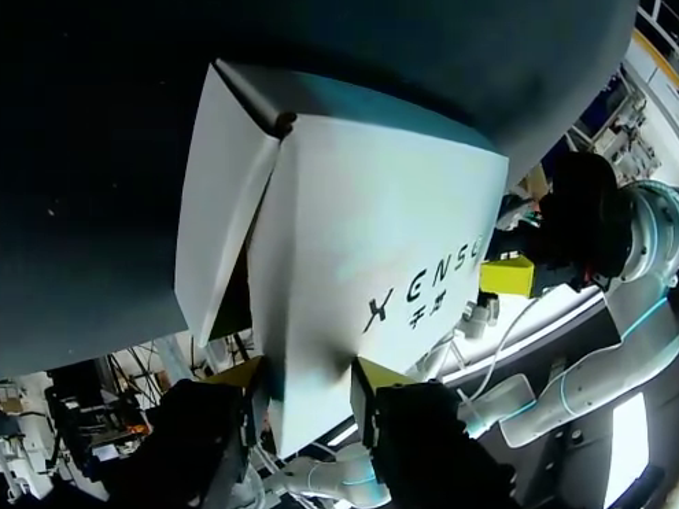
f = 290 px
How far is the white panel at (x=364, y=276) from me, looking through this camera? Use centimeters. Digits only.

9.3

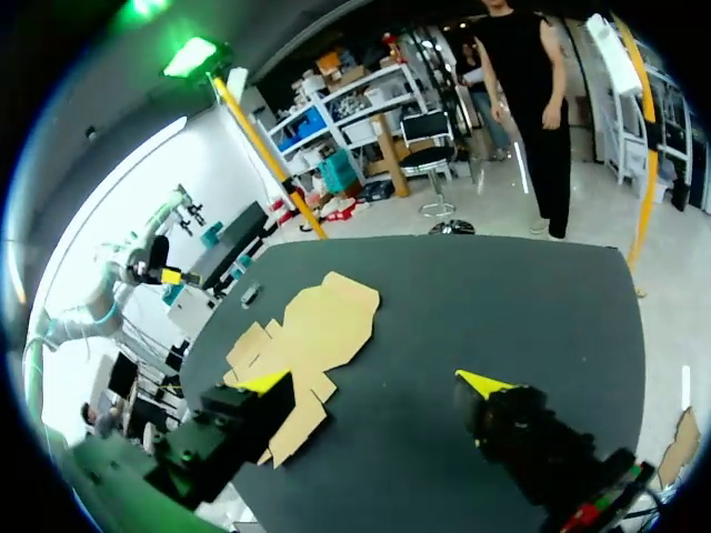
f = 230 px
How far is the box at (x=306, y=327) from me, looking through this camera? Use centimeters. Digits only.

48.0

